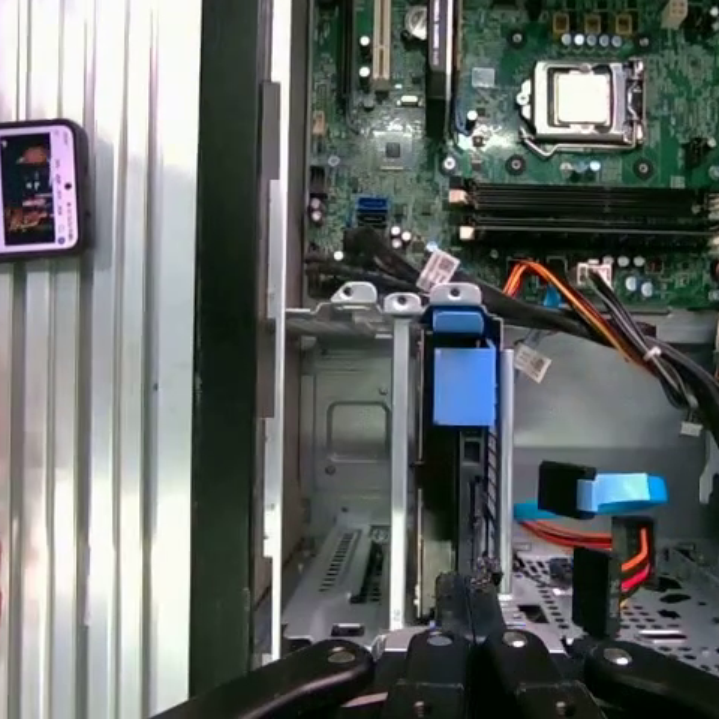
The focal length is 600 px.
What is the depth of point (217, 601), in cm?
18.1
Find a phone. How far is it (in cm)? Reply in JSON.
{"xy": [18, 186], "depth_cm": 33.9}
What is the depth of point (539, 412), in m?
0.359
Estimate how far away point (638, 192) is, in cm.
33.7
